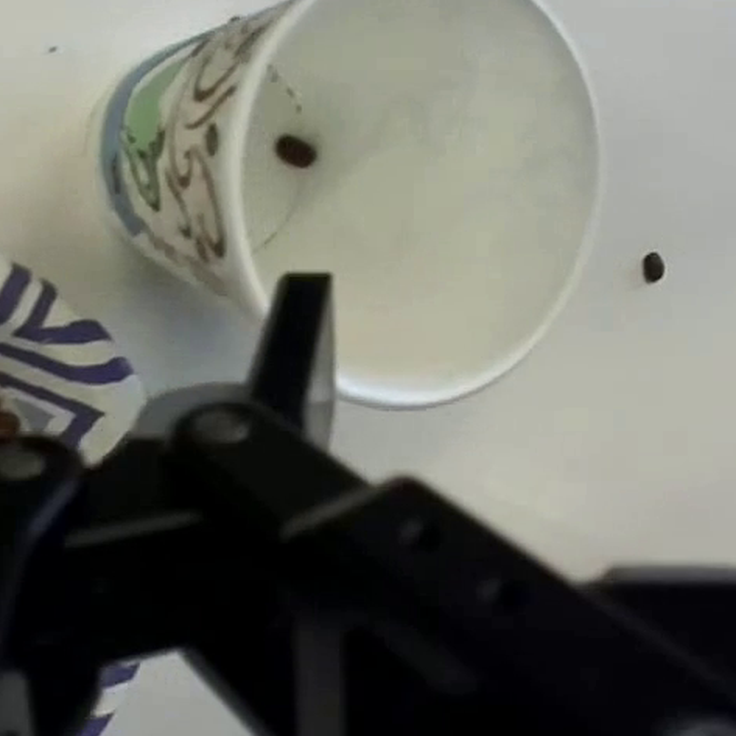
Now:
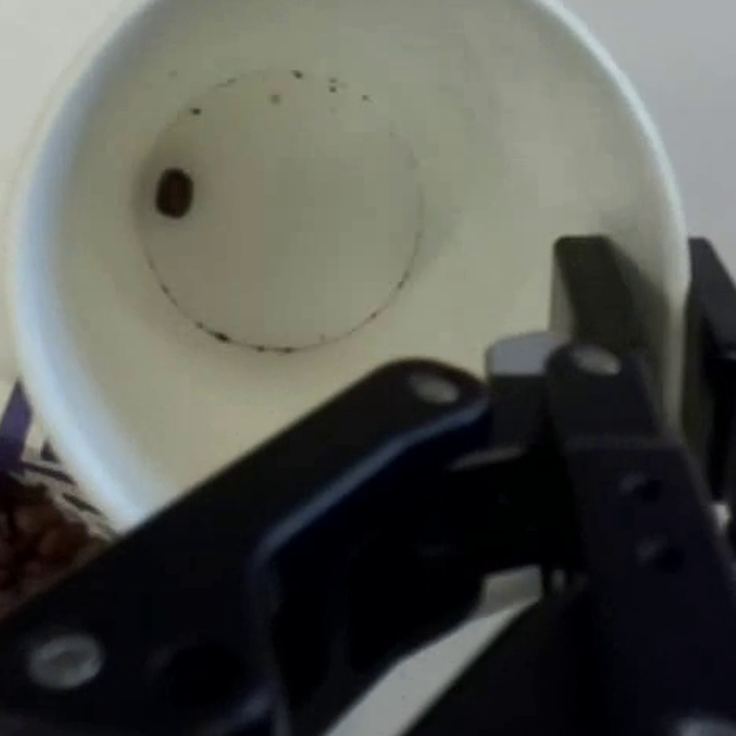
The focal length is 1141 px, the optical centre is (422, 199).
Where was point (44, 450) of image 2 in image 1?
[23, 328]
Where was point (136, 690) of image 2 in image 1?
on the gripper
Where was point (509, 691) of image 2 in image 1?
on the gripper
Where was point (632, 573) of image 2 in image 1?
on the gripper
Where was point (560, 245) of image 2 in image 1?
moved
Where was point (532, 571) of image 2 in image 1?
on the gripper
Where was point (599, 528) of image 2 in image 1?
on the gripper
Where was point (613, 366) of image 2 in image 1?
on the gripper
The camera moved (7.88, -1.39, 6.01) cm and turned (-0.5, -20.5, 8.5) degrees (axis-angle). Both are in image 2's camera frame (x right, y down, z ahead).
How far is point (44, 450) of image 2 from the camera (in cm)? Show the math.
Same point in image 1: (23, 328)
Lens distortion: small
Corrected for the turn = (23, 328) rotated by (0.5, 20.5, -8.5) degrees = (466, 336)
Shift in x = 466 − 44 = 422 px
Pixels from centre = 466 − 422 = 44 px
Depth = (focal length × move right − pixels from centre × move ahead) / shift = (1141 × 7.88 − 44 × 6.01) / 422 = (8991.08 − 264.44) / 422 = 8726.64 / 422 = 20.7 cm
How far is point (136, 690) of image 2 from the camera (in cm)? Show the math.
Same point in image 1: it moves with the camera, so can't triangulate
Estimated depth ≈ 8.3 cm
